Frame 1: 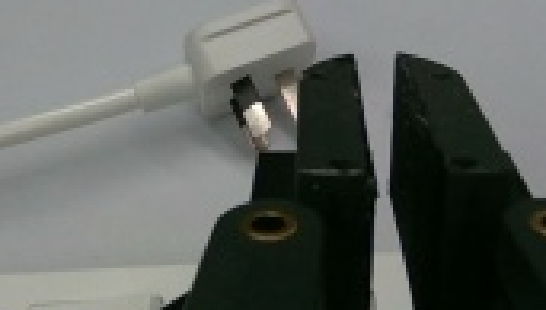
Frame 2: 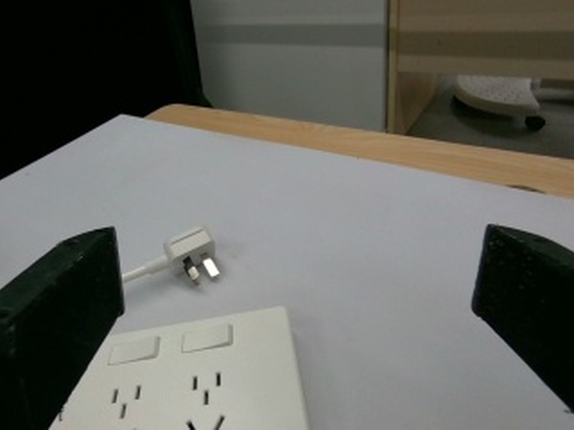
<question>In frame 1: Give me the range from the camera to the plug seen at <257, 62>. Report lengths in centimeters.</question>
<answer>19.2cm</answer>
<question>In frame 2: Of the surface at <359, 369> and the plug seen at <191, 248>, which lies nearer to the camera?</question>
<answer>the surface at <359, 369></answer>
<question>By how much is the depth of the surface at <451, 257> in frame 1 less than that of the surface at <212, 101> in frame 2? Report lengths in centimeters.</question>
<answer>167.6cm</answer>
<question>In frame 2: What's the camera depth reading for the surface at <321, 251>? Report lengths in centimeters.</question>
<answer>30.5cm</answer>
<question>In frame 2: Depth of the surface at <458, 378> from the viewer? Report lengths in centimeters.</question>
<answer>21.5cm</answer>
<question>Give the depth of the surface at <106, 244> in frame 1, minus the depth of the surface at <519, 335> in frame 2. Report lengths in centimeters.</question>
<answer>10.6cm</answer>
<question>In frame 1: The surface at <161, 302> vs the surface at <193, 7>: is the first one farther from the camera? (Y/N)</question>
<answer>N</answer>
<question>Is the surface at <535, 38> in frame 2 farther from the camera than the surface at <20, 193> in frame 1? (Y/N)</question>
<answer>Y</answer>
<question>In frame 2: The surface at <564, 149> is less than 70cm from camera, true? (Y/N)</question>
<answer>N</answer>
